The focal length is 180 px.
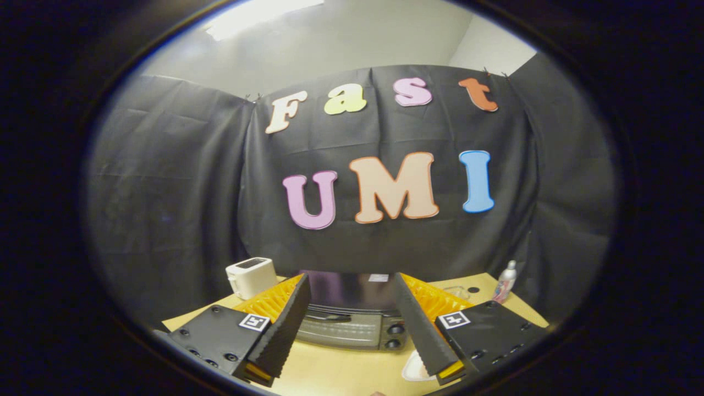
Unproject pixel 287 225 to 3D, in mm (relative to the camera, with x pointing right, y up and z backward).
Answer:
(-356, -123, -886)

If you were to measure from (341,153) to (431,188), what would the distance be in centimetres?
44.2

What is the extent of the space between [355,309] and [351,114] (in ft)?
3.01

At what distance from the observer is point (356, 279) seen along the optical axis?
1.530 feet

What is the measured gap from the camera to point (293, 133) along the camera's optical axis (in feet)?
2.95

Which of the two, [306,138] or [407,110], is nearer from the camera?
[407,110]

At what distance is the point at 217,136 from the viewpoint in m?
0.79

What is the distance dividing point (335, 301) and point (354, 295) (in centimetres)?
4.9

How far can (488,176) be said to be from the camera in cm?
63.8

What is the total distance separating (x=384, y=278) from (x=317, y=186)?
57.5 cm

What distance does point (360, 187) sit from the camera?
77.5 centimetres

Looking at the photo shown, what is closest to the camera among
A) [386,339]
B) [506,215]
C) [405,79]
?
[386,339]

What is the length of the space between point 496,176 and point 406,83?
71.1cm

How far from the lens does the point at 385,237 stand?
0.76m

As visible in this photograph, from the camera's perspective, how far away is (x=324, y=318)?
0.28 metres

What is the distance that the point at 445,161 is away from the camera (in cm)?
68.8

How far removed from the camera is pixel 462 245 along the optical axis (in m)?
0.68

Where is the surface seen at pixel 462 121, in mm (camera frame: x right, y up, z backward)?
(506, 455, -659)

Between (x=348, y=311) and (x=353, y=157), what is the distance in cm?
69.4

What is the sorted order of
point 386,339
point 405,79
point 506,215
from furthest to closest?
1. point 405,79
2. point 506,215
3. point 386,339

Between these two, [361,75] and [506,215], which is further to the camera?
[361,75]

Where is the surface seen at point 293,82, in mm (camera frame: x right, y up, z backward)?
(-469, 1063, -995)
